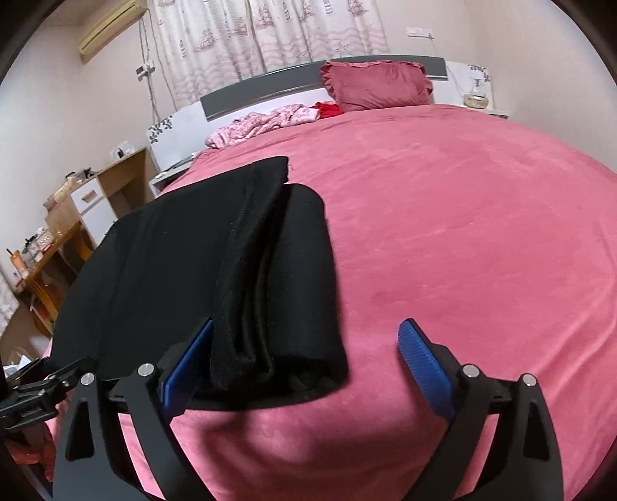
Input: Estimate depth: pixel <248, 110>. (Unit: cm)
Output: It's roughly 135.8 centimetres from the lens.
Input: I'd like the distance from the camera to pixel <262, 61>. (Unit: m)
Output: 1.177 metres.
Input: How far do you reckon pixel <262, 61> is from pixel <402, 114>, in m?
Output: My estimate is 1.080 metres.
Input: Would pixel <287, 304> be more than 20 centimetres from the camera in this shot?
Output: nope
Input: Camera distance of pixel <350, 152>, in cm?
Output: I'd estimate 43.6 centimetres.
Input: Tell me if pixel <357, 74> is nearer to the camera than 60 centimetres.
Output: nope
